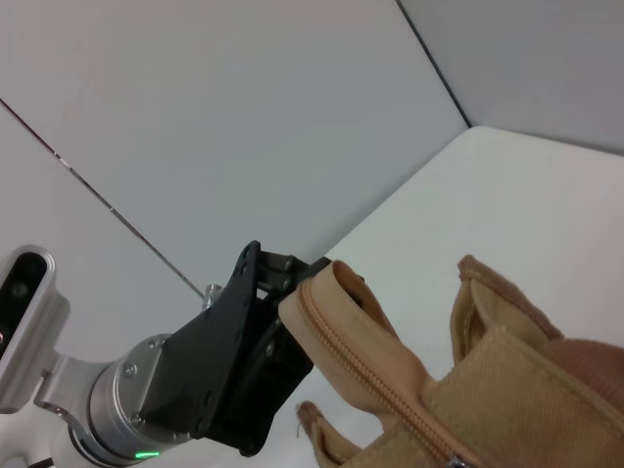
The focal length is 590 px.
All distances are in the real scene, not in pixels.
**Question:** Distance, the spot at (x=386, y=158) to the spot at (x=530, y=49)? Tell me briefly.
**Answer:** About 24.7 cm apart.

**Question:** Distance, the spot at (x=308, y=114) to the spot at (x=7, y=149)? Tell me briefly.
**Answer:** About 32.6 cm apart.

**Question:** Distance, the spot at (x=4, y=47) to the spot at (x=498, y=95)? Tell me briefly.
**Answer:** About 51.0 cm apart.

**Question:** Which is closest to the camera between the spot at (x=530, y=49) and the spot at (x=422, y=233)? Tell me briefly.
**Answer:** Pretty sure it's the spot at (x=530, y=49).

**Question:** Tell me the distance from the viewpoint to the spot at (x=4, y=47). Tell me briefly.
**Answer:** Roughly 58.6 cm from the viewpoint.

